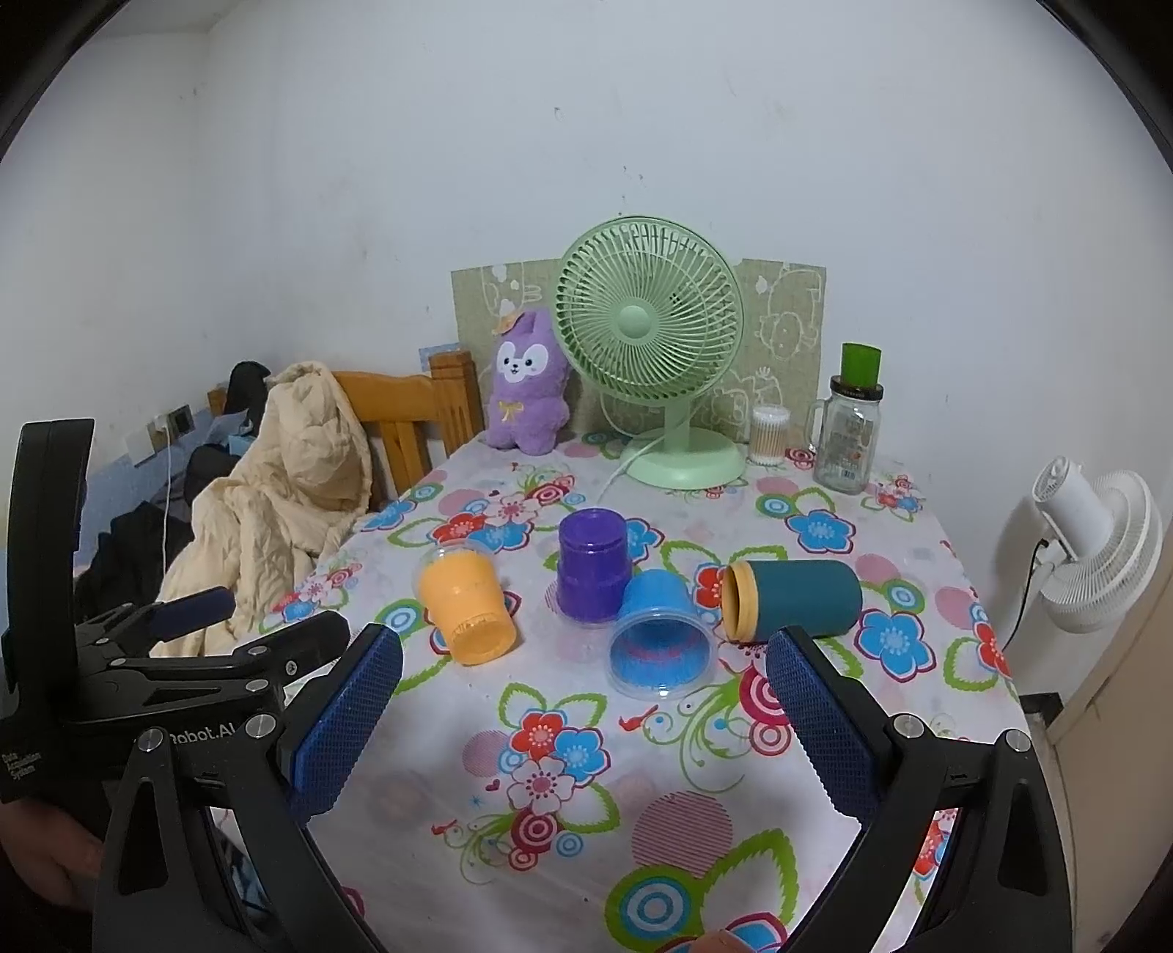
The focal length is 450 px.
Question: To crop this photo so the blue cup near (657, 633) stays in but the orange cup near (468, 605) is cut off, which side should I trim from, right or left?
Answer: left

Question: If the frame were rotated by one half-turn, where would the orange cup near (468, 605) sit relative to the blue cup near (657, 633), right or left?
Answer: right

